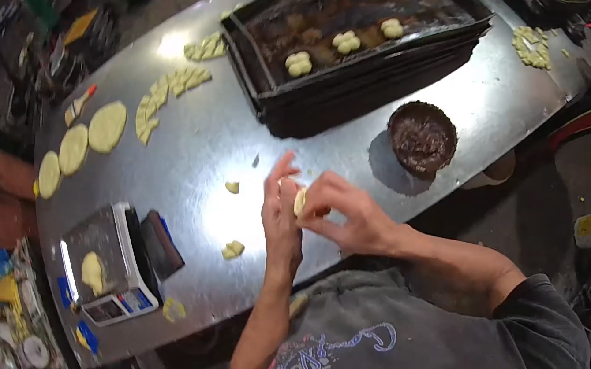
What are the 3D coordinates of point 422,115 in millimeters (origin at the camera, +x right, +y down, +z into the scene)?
(374, -208, 724)

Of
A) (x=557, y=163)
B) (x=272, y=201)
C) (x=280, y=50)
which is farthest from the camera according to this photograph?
(x=557, y=163)

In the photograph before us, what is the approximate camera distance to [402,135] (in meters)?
0.721

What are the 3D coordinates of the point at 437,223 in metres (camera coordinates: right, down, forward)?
(0.934, 0.266, 1.610)

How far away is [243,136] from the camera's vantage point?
790mm

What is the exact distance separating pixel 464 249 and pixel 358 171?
42.8cm

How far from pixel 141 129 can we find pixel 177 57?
319 millimetres

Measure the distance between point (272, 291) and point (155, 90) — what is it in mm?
873

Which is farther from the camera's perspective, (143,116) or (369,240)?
(143,116)

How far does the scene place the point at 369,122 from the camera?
0.788m

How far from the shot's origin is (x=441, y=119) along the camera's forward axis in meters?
0.699

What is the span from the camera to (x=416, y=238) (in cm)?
33.1

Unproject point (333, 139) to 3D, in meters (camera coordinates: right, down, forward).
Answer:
(0.109, -0.130, 0.774)

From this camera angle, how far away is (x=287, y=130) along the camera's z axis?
2.480 ft

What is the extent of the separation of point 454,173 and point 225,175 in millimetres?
676

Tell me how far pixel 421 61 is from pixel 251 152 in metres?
0.595

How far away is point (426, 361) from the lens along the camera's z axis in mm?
182

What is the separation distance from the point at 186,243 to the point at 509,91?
1234 millimetres

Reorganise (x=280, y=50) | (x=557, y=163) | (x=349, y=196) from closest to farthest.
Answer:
(x=349, y=196) → (x=280, y=50) → (x=557, y=163)

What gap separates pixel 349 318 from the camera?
1.080 feet

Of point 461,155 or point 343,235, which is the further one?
point 461,155

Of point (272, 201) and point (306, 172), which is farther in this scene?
point (306, 172)

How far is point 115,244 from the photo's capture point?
627 mm
